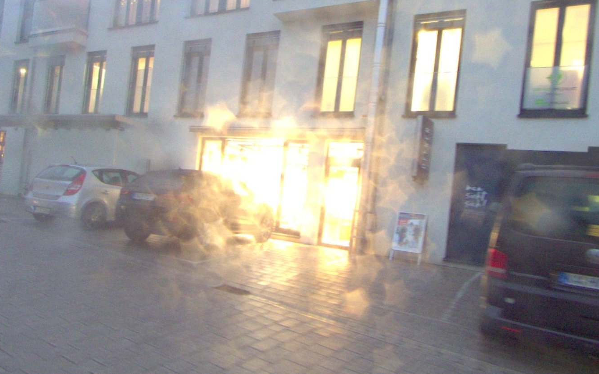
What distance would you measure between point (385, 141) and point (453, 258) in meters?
3.15

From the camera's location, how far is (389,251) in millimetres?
10964

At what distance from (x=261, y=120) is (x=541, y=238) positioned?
31.2ft

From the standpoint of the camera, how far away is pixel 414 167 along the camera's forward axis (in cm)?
1068

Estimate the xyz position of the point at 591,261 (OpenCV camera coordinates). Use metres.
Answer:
(2.66, 0.66, 4.20)

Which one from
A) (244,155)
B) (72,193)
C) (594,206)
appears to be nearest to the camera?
(594,206)

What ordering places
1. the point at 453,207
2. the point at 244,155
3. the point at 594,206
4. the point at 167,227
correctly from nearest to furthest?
the point at 594,206 → the point at 167,227 → the point at 453,207 → the point at 244,155

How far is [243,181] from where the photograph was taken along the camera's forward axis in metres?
13.5

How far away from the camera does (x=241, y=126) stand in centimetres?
1326

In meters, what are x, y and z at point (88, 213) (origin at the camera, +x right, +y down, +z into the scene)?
(-4.66, 0.57, 9.50)

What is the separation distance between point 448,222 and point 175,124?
8.96 metres

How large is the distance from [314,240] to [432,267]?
3.11 meters

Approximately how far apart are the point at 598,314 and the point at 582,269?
0.39 metres

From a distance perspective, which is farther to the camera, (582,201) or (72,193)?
(72,193)

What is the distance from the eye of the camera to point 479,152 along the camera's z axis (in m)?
10.4

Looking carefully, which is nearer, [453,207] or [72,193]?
[72,193]

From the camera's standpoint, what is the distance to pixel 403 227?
10.3 meters

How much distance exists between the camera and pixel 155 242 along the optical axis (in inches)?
340

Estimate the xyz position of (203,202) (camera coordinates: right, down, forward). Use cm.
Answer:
(-179, 28, 816)

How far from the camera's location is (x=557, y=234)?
436 centimetres

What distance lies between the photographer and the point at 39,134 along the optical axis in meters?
17.9

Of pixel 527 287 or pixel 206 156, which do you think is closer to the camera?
pixel 527 287

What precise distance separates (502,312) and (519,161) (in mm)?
6281
